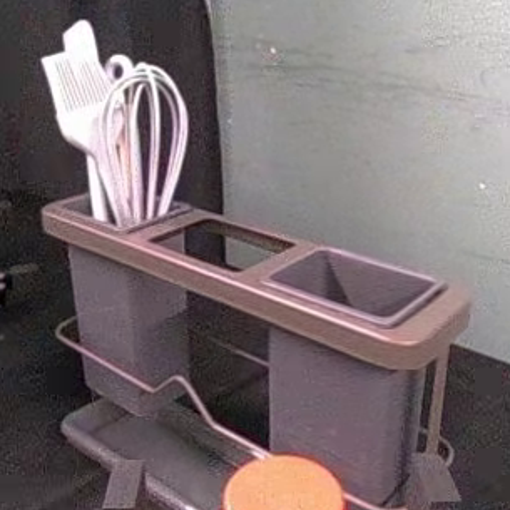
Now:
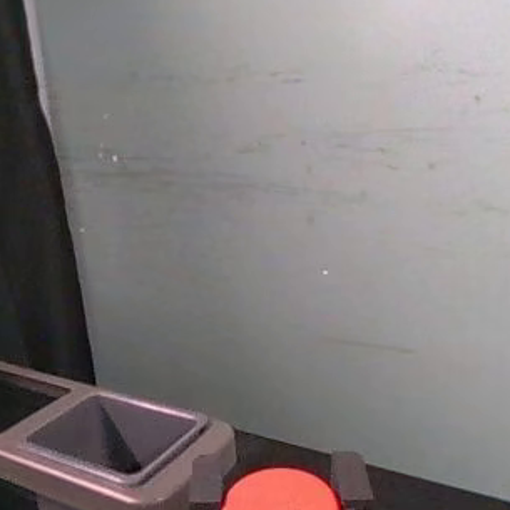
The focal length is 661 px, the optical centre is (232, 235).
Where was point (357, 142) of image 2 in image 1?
out of view
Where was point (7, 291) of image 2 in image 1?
hidden
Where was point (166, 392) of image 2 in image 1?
hidden
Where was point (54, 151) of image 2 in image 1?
[210, 39]
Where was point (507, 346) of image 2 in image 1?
out of view
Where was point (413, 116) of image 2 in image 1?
out of view
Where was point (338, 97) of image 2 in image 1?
out of view
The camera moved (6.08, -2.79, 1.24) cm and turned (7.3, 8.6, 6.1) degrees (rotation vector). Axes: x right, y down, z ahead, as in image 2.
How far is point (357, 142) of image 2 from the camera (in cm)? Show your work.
Match in image 1: out of view, so can't triangulate
Estimated depth ≈ 74.4 cm
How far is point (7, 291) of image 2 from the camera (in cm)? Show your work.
Match in image 1: hidden, so can't triangulate
Estimated depth ≈ 101.2 cm
